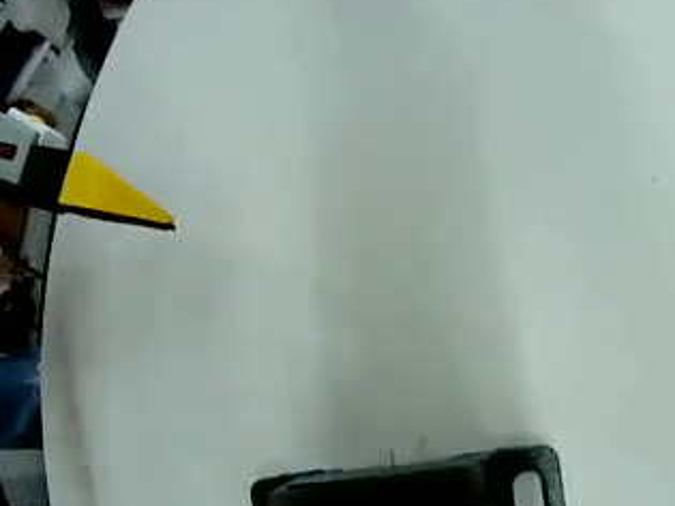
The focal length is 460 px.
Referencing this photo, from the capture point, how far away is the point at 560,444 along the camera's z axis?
15.7cm

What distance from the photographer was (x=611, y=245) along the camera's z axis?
0.180m

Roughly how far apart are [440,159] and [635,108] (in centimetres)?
11.3

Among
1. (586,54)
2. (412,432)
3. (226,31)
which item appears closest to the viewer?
(412,432)

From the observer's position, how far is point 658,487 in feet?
0.441

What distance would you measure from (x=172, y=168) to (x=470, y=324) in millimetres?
213

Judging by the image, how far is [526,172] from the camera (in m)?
0.206

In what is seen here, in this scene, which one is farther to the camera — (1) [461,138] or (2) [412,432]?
(1) [461,138]

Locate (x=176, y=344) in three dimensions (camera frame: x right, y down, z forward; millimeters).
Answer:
(-89, 45, 235)

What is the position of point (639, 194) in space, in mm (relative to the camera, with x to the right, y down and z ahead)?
(141, -36, 184)

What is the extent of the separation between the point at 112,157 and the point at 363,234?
0.223 metres

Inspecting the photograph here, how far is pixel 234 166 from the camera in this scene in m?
0.265

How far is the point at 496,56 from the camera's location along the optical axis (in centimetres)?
23.8

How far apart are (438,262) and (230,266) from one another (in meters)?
0.109

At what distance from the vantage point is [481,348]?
18.2 cm

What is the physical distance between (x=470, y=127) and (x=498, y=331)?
0.356 feet

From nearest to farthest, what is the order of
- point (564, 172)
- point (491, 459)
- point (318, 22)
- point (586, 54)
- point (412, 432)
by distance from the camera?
point (491, 459) < point (412, 432) < point (564, 172) < point (586, 54) < point (318, 22)

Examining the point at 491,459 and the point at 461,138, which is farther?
the point at 461,138

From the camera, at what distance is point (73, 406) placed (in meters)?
0.251

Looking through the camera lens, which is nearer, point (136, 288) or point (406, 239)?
point (406, 239)

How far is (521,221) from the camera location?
0.197 metres

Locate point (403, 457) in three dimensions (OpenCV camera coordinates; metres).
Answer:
(0.027, 0.086, 0.176)

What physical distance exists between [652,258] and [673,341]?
0.132 feet
